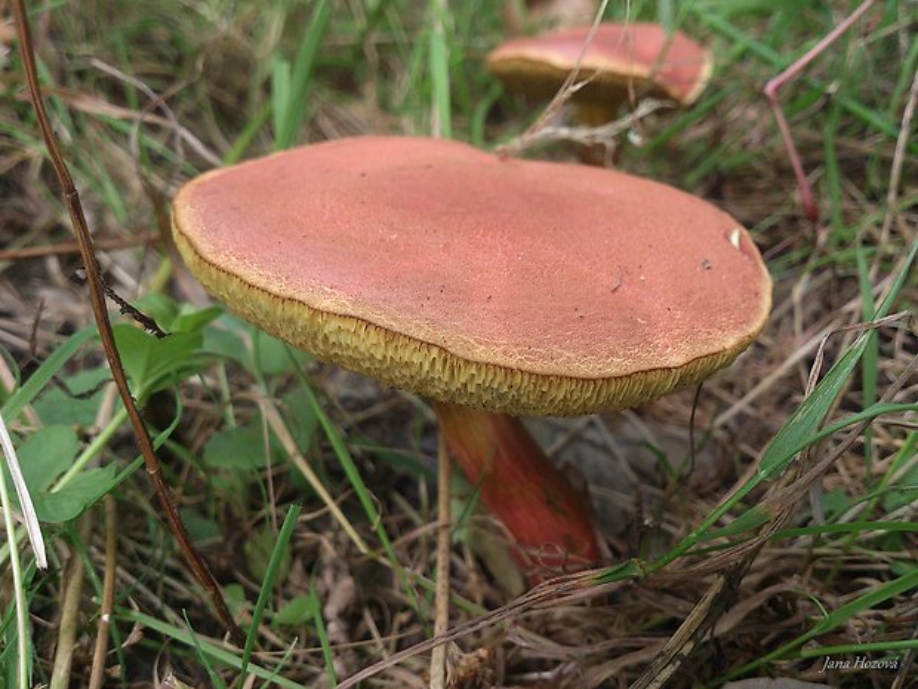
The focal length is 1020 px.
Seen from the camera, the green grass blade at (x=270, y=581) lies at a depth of 0.111 meters.
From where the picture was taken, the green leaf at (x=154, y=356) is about 0.125 meters away.
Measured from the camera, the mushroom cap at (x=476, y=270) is 0.110 meters away.
